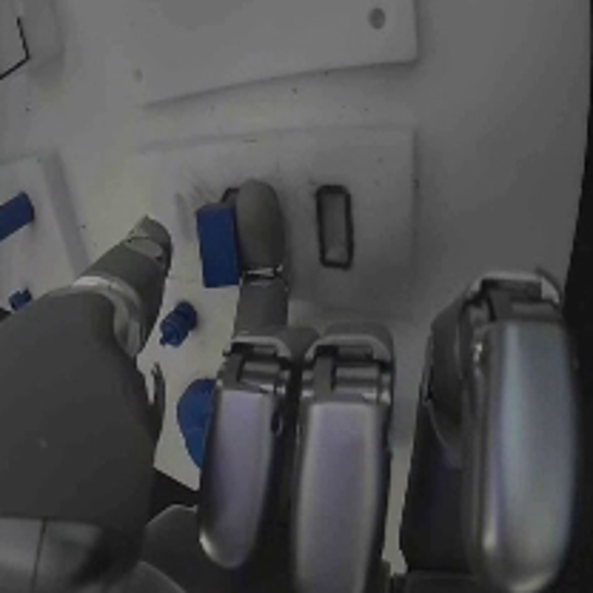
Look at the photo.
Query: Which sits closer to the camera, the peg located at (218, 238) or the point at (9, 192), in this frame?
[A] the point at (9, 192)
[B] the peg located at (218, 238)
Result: B
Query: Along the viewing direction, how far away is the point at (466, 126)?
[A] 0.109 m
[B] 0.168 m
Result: A
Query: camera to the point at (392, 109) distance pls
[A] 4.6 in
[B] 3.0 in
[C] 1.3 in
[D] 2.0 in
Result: A
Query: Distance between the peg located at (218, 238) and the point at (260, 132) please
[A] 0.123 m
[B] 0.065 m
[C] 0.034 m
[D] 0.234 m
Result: C
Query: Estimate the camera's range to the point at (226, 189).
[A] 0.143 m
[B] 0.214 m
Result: A
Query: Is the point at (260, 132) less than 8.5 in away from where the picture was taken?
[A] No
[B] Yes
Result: B
